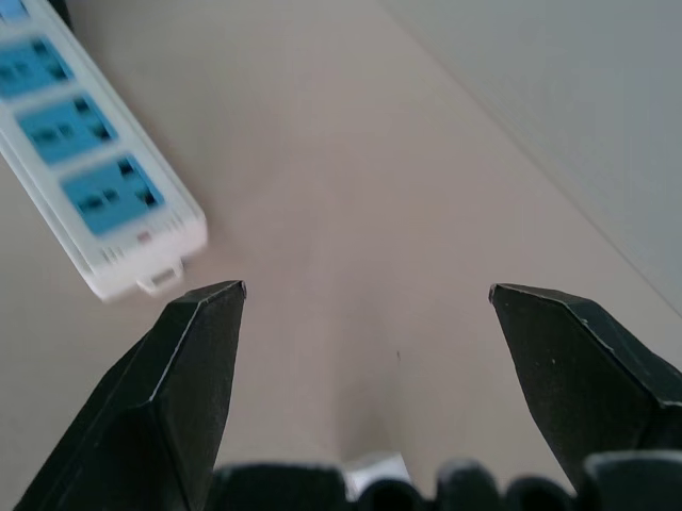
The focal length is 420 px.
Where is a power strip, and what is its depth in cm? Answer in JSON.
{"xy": [112, 199], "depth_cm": 19.9}
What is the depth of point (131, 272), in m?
0.195
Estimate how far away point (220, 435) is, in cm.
8.1
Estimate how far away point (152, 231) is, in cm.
19.4
